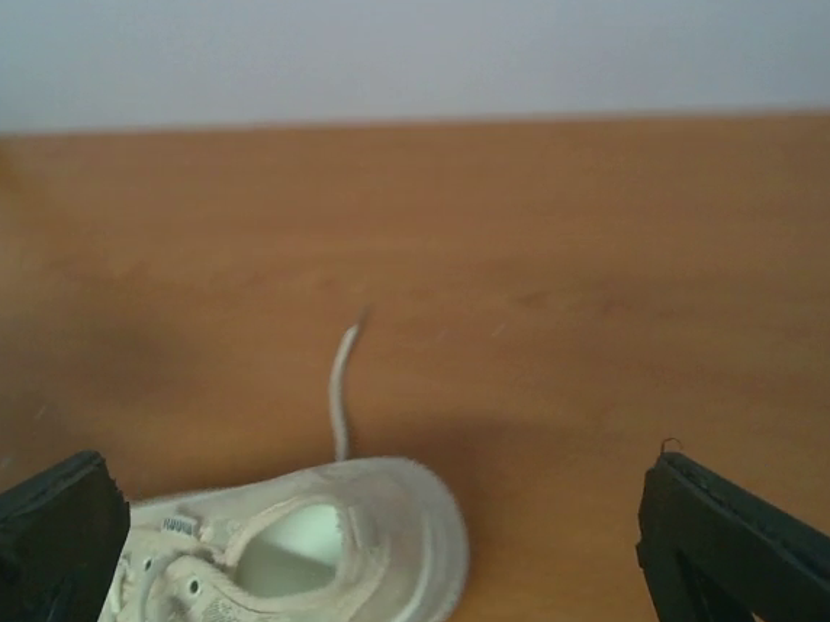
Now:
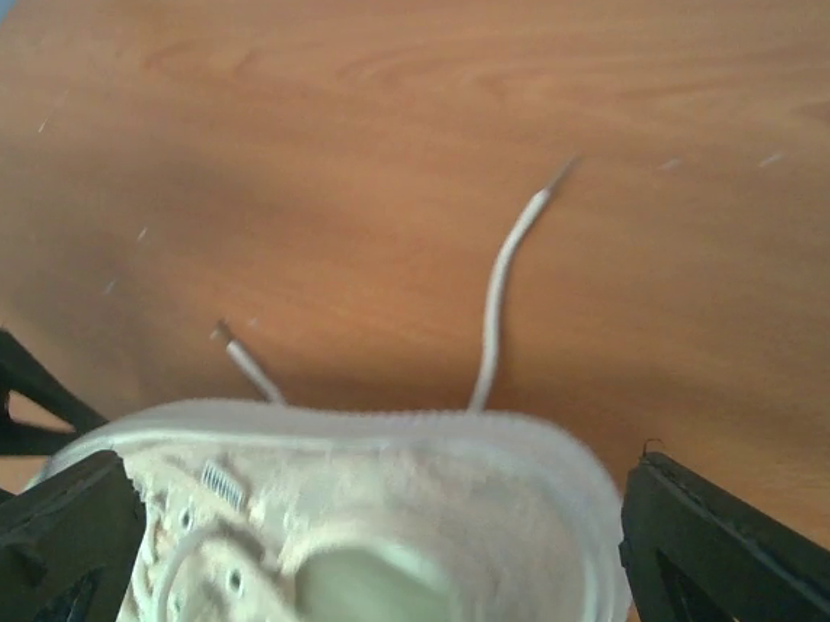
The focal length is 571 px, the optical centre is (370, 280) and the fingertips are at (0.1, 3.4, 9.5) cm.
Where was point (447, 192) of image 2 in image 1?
[296, 351]
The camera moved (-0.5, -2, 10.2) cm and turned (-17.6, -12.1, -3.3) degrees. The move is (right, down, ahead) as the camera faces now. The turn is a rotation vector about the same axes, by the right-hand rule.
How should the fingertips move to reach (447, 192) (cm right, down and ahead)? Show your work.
In image 1: (296, 351)
Lens distortion: small
With the camera's turn undone = (296, 351) rotated by (17.6, 12.1, 3.3) degrees = (419, 173)
Parallax in x = 419 - 447 = -28 px
Pixels from centre = 419 - 370 = 49 px
Depth = (focal length * move right - pixels from centre * move ahead) / parallax = (571 * (-0.5) - 49 * 10.2) / (-28) = (-285.5 - 499.8) / (-28) = -785.3 / (-28) = 28.0 cm
Right of the camera = (x - centre x) * depth / focal length = (447 - 370) * 28.0 / 571 = 3.8 cm
Down from the camera = (y - centre y) * depth / focal length = (192 - 280) * 28.0 / 571 = -4.3 cm
From the fingertips = (right, down, depth) - fingertips = (3.8, -4.3, 28.0) - (0.1, 3.4, 9.5) = (3.7, -7.7, 18.5) cm
Between the fingers? no
